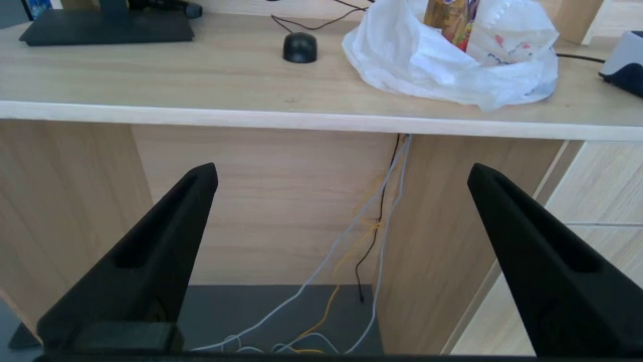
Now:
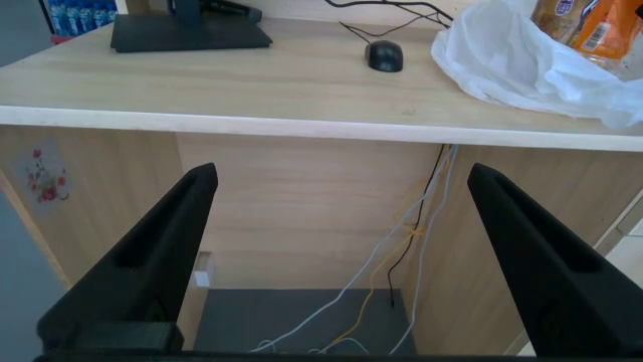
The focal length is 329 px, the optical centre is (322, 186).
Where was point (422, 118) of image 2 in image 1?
[307, 105]
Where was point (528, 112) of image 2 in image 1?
[423, 99]
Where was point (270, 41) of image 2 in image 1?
[193, 35]
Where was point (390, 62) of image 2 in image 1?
[302, 54]
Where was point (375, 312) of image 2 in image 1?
[342, 307]
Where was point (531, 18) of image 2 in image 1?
[427, 7]
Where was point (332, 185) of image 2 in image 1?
[290, 180]
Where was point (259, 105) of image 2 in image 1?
[148, 94]
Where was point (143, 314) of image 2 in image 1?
on the gripper
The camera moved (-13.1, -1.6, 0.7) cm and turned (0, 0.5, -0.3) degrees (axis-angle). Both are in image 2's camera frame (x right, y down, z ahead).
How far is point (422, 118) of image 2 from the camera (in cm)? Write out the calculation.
In image 1: (307, 105)
Lens distortion: small
With the camera's turn undone = (307, 105) rotated by (0, -0.5, 0.3) degrees = (305, 105)
Shift in x = 305 - 422 = -117 px
Pixels from centre = 305 - 322 = -17 px
Depth = (focal length × move right - pixels from centre × move ahead) / shift = (329 × (-13.1) - (-17) × 0.7) / (-117) = (-4309.9 - (-11.9)) / (-117) = -4298 / (-117) = 36.7 cm
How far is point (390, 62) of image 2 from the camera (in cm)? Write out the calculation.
In image 1: (302, 54)
Lens distortion: small
With the camera's turn undone = (302, 54) rotated by (0, -0.5, 0.3) degrees = (300, 54)
Shift in x = 300 - 390 = -90 px
Pixels from centre = 300 - 322 = -22 px
Depth = (focal length × move right - pixels from centre × move ahead) / shift = (329 × (-13.1) - (-22) × 0.7) / (-90) = (-4309.9 - (-15.4)) / (-90) = -4294.5 / (-90) = 47.7 cm
